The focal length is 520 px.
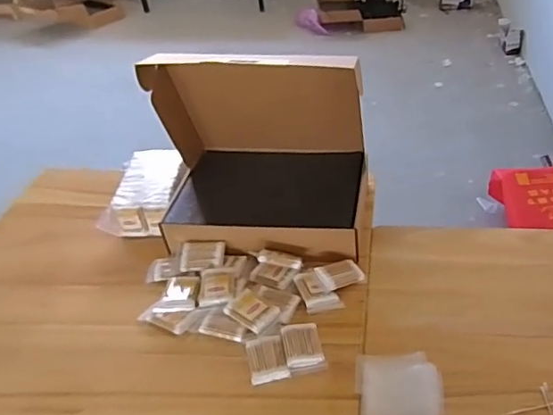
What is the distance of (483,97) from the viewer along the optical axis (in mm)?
2197

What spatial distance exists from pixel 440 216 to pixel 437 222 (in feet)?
0.08

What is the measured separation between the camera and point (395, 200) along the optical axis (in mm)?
1848

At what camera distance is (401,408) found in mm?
696

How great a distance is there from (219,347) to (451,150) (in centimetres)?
141.3

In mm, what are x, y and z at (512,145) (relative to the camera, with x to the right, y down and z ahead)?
(928, -242, 1906)

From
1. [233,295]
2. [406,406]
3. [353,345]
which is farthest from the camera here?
[233,295]

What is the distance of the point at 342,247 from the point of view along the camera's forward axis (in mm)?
918

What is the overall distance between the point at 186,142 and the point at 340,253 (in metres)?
0.37

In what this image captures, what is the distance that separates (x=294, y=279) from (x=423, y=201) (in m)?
1.05

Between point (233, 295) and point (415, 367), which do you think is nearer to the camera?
point (415, 367)

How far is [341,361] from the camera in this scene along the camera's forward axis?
2.518 ft

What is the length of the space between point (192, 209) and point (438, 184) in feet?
3.67

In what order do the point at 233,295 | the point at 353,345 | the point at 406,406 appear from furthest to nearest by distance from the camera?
the point at 233,295
the point at 353,345
the point at 406,406

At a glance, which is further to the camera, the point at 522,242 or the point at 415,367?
the point at 522,242

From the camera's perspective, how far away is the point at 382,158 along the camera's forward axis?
1884 millimetres

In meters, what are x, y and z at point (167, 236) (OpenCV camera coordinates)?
(-0.183, 0.053, 0.979)

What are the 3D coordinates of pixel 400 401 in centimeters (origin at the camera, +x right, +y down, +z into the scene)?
(17.8, 27.5, 70.4)

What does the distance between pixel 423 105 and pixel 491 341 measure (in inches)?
62.58

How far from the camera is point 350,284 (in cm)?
89.2

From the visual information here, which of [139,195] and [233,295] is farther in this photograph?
[139,195]

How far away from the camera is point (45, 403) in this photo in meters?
0.81

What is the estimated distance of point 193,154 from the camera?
1.08m
